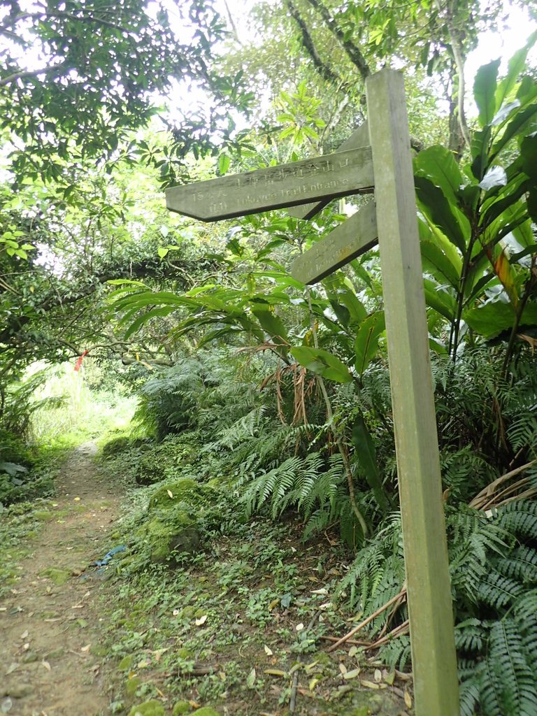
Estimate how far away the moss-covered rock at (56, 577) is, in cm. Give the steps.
Edge pixels: (41, 572), (69, 579)
Physical span ~ 20.9 cm
Span in pixels = sqrt((69 - 41)**2 + (579 - 572)**2) = 29 px
Focal length ~ 440 px
Depth = focal length * physical span / span in pixels = 440 * 20.9 / 29 = 317.1 cm
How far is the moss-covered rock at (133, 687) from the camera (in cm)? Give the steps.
Edge pixels: (133, 676), (133, 695)
Physical span ~ 8.5 cm
Span in pixels = 695 - 676 = 19 px
Depth = focal length * physical span / span in pixels = 440 * 8.5 / 19 = 196.8 cm
